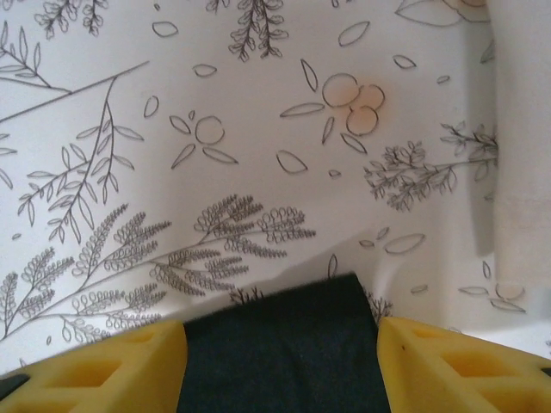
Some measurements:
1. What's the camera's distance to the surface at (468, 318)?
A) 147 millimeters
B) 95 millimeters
B
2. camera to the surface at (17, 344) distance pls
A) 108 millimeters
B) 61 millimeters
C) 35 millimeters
A
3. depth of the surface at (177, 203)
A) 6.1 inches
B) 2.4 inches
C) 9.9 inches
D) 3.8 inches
D
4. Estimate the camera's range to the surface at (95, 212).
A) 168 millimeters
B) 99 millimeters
B
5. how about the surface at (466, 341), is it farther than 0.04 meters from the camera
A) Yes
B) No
A
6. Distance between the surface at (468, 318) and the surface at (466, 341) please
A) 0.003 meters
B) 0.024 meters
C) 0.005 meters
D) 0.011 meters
B
